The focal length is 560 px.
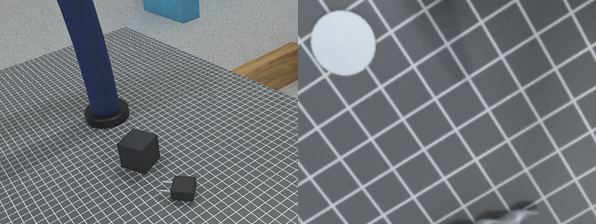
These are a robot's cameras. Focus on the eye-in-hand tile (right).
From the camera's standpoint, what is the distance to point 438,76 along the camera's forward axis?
20.5 centimetres

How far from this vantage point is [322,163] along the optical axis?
0.21m

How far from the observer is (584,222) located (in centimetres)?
22.3

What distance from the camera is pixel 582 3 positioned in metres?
0.20

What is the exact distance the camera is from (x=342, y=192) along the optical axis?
216mm

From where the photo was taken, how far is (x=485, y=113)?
0.687 feet

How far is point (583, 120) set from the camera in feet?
0.69
